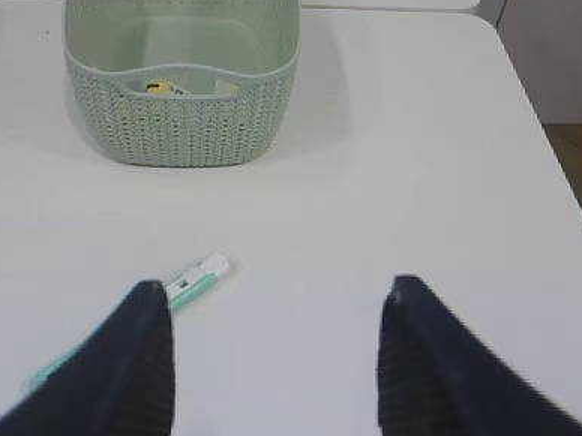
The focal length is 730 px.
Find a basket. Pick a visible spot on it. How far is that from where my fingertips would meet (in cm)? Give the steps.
Where the fingertips would meet: pixel (273, 300), depth ≈ 12.1 cm
Basket: pixel (182, 20), depth ≈ 62.9 cm
Forward = object depth - fingertip depth = 62.9 - 12.1 = 50.8 cm
Right of the fingertips ≈ -8.2 cm
Down from the fingertips ≈ -13.3 cm
Total distance = sqrt(forward^2 + right^2 + down^2) = sqrt(50.8^2 + (-8.2)^2 + (-13.3)^2) = 53.1 cm
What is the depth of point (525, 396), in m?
0.08
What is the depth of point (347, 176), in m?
0.51
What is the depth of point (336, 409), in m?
0.39
